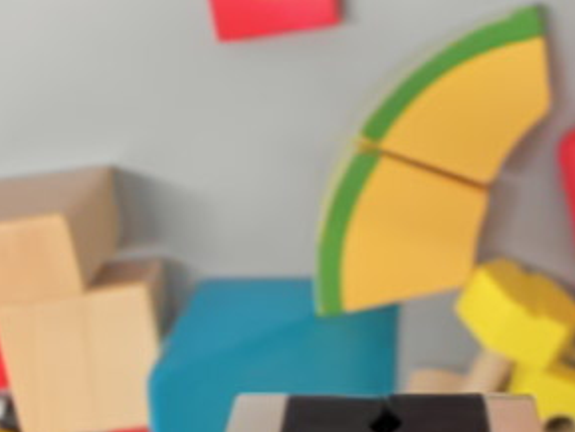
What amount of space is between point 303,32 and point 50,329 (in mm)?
106

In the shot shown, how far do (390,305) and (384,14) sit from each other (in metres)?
0.087

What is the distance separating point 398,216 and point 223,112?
5.8 cm

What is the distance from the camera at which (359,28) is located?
11.30 inches

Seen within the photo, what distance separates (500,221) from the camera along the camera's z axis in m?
0.302

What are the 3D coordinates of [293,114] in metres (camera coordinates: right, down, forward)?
(0.002, -0.029, 0.297)

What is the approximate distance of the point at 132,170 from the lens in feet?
1.007

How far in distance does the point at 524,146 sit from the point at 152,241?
0.111 metres

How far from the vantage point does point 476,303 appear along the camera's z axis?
11.15 inches

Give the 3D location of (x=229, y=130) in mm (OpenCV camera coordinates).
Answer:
(-16, -24, 300)

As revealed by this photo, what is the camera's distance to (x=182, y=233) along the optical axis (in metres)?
0.312

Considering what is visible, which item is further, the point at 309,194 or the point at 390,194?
the point at 309,194

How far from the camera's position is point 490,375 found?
298mm

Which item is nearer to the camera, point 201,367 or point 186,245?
point 201,367

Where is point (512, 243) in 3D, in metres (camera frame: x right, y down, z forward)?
(0.066, 0.008, 0.304)

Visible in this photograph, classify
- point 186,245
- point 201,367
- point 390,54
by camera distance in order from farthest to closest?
point 186,245 > point 390,54 > point 201,367

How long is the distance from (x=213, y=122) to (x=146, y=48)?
1.07 inches

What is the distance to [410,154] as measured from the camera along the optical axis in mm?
279

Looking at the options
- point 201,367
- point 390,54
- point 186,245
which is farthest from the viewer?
point 186,245

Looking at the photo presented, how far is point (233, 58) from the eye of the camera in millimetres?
293

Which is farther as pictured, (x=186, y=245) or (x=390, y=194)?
(x=186, y=245)

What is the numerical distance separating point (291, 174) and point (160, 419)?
80 mm

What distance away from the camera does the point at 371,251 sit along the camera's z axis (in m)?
0.288
